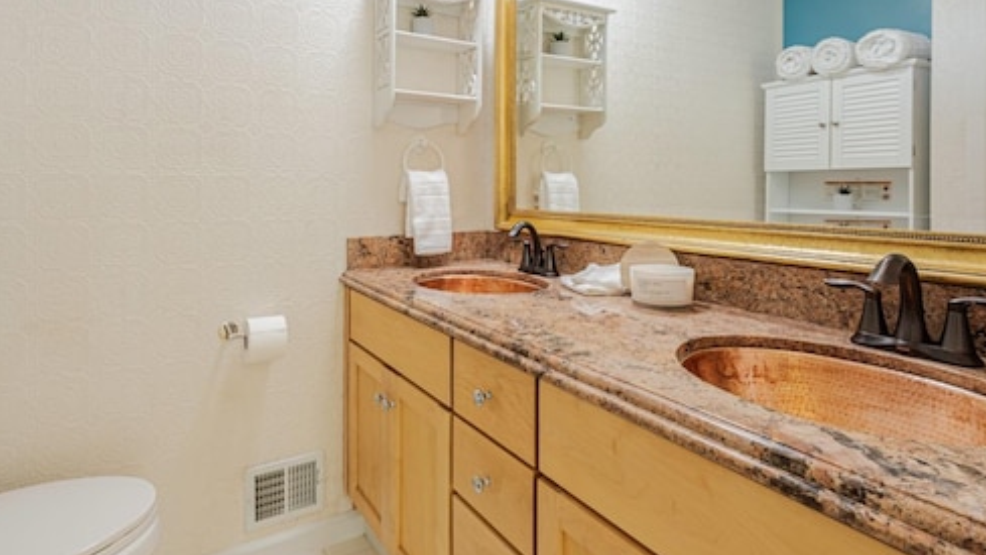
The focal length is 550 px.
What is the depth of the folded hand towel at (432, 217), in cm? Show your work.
Edge pixels: (427, 170), (431, 255)
True span: about 27.6 cm
Span in the image = sqrt((431 - 427)^2 + (255 - 170)^2) = 85 px
Depth = focal length * true span / span in the image = 550 * 27.6 / 85 = 178.6 cm
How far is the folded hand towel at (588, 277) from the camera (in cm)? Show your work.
Edge pixels: (560, 280), (622, 279)
True span: about 15.8 cm
Span in the image = sqrt((622 - 560)^2 + (280 - 279)^2) = 62 px
Depth = focal length * true span / span in the image = 550 * 15.8 / 62 = 140.2 cm
